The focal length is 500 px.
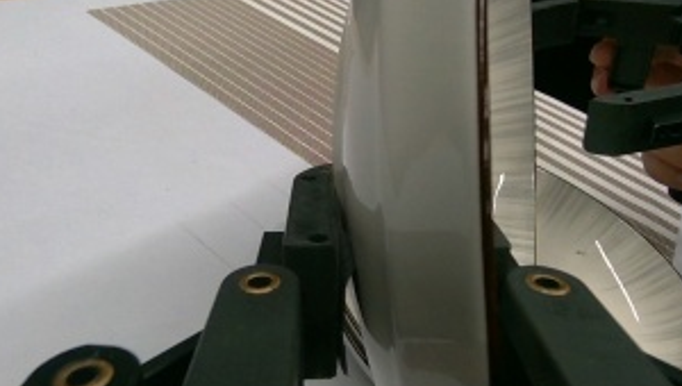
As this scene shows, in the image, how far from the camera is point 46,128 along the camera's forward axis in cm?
26.8

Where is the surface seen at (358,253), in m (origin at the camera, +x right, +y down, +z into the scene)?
(0.003, 0.010, 0.087)

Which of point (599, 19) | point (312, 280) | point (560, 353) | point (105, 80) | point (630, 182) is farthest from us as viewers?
point (630, 182)

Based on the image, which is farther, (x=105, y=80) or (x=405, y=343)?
(x=105, y=80)

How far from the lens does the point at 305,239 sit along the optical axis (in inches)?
3.25

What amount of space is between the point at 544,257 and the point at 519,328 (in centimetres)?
21.6

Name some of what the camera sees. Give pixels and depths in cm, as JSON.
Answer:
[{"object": "plate", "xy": [423, 194], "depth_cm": 6.7}]

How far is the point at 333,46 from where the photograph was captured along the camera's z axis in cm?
45.5

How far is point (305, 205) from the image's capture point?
0.309ft

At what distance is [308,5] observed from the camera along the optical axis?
20.55 inches

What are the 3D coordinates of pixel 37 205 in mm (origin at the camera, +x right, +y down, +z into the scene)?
(-143, 6, 226)

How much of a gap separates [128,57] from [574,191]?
308mm

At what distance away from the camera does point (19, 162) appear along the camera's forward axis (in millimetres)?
243

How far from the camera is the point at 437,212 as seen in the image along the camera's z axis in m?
0.067

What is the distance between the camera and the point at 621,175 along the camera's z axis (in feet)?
1.334

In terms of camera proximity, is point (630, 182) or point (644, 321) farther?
point (630, 182)

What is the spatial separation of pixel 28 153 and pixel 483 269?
261 mm

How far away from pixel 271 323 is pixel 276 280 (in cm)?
1.1
